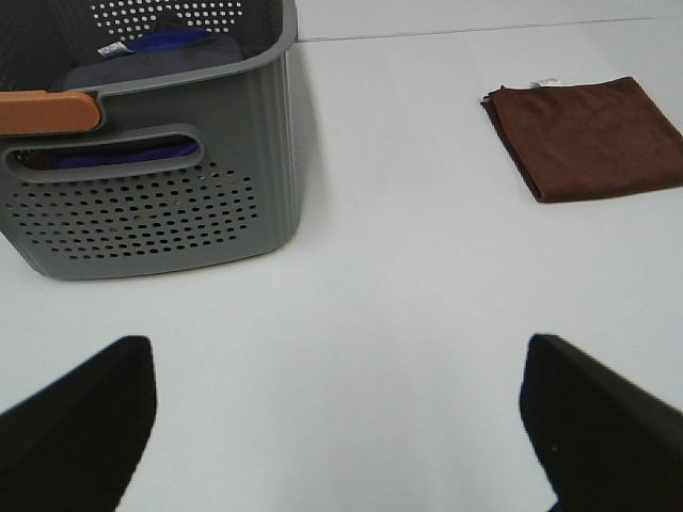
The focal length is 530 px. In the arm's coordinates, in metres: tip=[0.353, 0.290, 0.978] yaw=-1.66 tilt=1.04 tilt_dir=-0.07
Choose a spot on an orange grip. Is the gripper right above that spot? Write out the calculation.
Orange grip: at (48, 112)
Spot straight below the gripper: below the image
Error right in the image ≈ -0.157 m
Error up in the image ≈ 0.179 m
Image right, in the arm's axes = (cos(yaw), sin(yaw)) = (cos(-1.66), sin(-1.66)) = (-0.089, -0.996)
Image up, in the arm's axes = (-sin(yaw), cos(yaw)) = (0.996, -0.089)
Move = error right · image right + error up · image up = -0.157 · (-0.089, -0.996) + 0.179 · (0.996, -0.089) = (0.192, 0.140) m
Goal = tip + move = (0.353, 0.290) + (0.192, 0.140) = (0.545, 0.430) m
Distance to move = √(0.192² + 0.140²) = 0.238 m
Lined up (within 0.02 m)? 0.238 ≥ 0.02, so no
